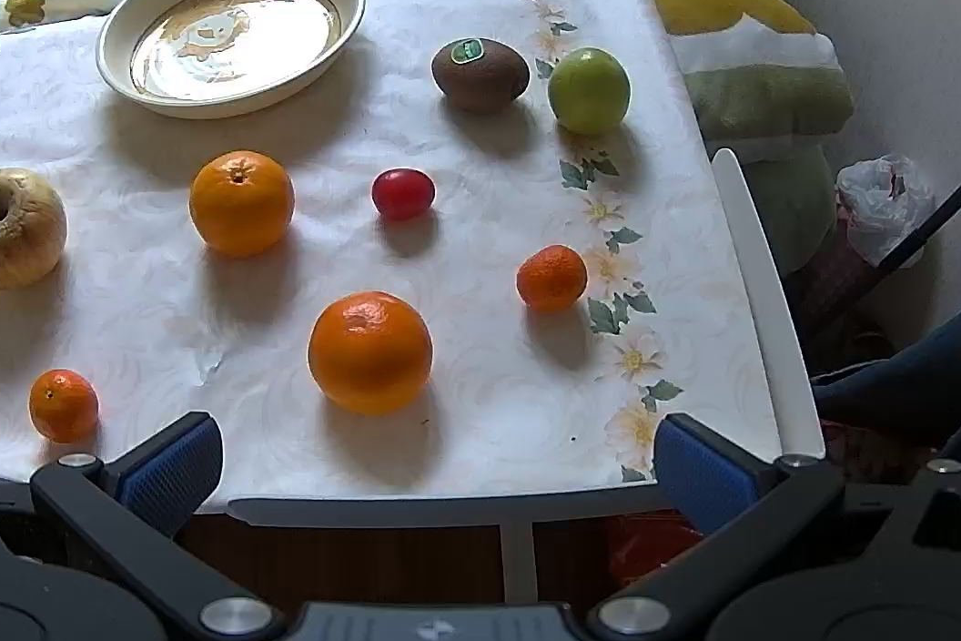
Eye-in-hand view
- If I tell you to grab whichever is farther left in the image, which do you take, the wrinkled brown apple or the large orange @ (369, 353)?
- The wrinkled brown apple.
- To narrow the gap between the wrinkled brown apple and the large orange @ (369, 353) by nudging only the large orange @ (369, 353), which side of the large orange @ (369, 353) do you touch, left or right, in the camera's view?
- Right.
